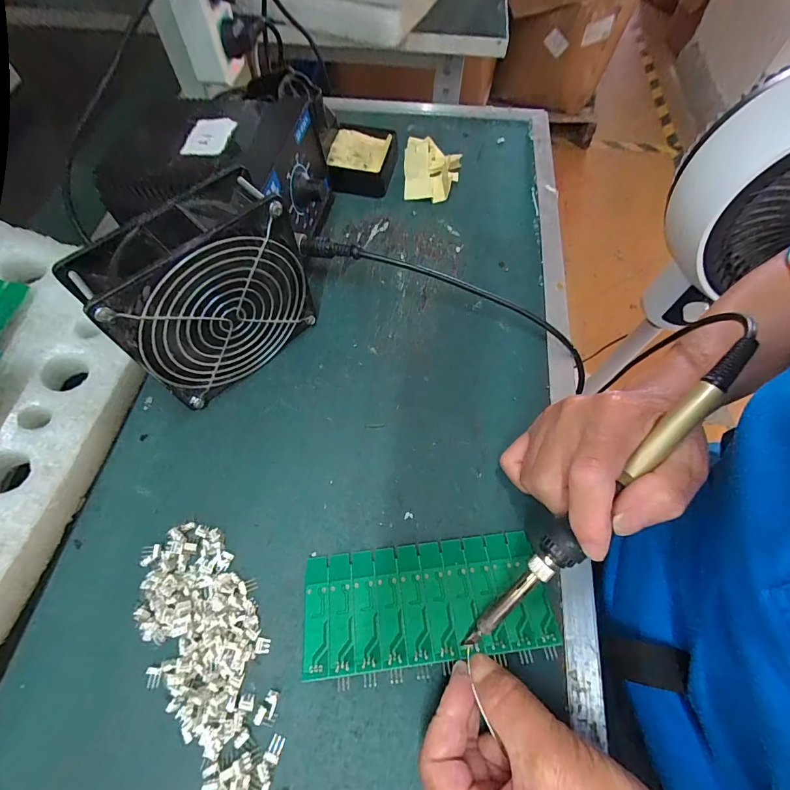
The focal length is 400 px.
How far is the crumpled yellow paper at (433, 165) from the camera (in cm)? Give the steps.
Edge pixels: (431, 138), (432, 203)
Real size ≈ 6.4 cm
Size in pixels = √((432 - 431)² + (203 - 138)²) = 65 px
Depth = focal length × real size / size in pixels = 400 × 6.4 / 65 = 39.4 cm
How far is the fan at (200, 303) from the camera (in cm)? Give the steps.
Edge pixels: (95, 325), (283, 199)
Real size ≈ 14.9 cm
Size in pixels = √((283 - 95)² + (325 - 199)²) = 226 px
Depth = focal length × real size / size in pixels = 400 × 14.9 / 226 = 26.4 cm
